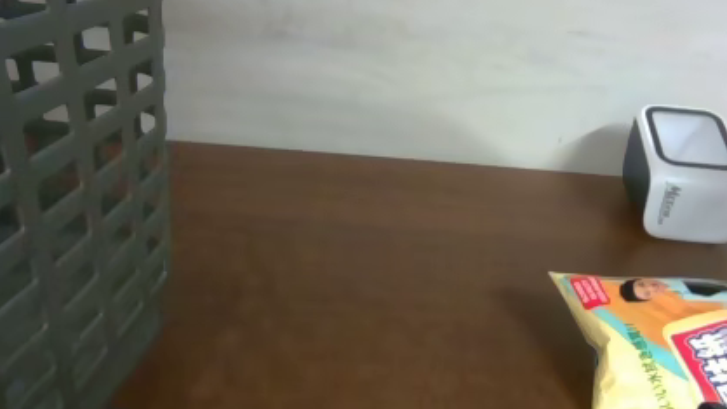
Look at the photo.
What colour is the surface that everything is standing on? Dark brown
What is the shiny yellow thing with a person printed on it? A snack packet
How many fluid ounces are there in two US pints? There are 32 US fluid ounces in two US pints.
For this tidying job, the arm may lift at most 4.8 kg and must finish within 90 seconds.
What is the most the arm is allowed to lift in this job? 4.8 kg
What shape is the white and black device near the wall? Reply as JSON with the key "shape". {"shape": "rounded cube"}
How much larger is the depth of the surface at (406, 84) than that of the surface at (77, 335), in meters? 0.343
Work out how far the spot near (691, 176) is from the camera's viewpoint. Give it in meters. 0.464
